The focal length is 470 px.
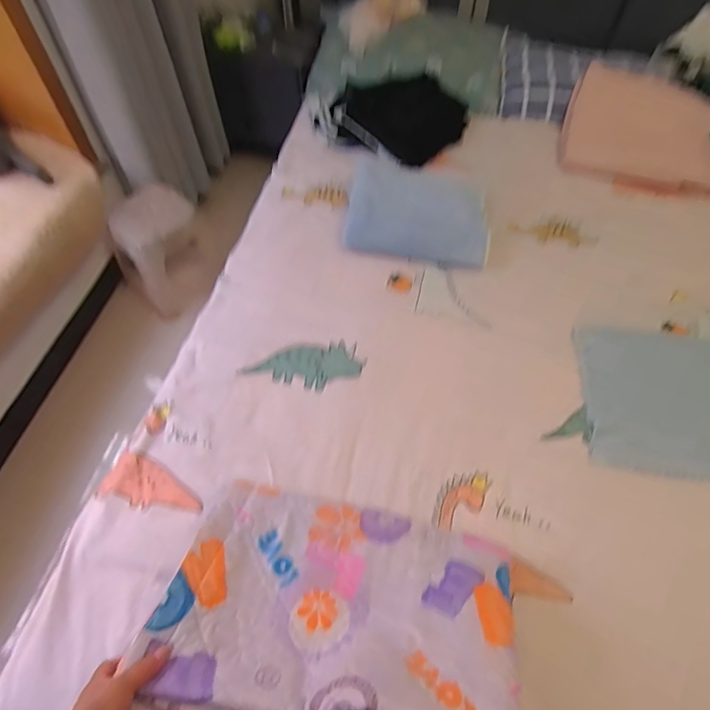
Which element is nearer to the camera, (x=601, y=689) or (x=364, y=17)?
(x=601, y=689)

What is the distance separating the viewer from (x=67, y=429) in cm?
167.2

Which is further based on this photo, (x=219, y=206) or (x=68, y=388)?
(x=219, y=206)

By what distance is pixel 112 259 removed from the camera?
1.818m

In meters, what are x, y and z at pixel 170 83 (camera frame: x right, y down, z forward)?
(-0.701, -1.034, 1.790)

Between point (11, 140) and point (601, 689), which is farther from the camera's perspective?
point (11, 140)

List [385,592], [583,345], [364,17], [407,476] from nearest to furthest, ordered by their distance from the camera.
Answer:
[385,592] → [407,476] → [583,345] → [364,17]

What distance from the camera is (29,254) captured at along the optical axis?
4.424 feet

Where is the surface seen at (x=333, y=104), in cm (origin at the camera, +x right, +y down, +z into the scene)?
(-7.3, -84.2, 158.0)

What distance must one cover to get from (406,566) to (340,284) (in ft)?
2.265

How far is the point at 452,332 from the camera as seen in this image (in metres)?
1.107

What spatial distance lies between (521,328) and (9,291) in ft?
4.699

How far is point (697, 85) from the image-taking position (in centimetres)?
168.9

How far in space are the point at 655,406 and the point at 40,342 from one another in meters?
1.742

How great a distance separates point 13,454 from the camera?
1477 mm

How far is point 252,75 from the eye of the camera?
2.003 m

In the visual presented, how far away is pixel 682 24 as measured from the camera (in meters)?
1.774

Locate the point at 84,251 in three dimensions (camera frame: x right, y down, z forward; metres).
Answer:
(-0.906, -0.345, 1.572)

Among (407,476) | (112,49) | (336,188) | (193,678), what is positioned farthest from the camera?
(112,49)

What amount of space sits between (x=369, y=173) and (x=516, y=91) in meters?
0.801

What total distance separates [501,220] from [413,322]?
46.8cm

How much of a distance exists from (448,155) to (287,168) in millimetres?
516

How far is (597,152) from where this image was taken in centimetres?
149.1
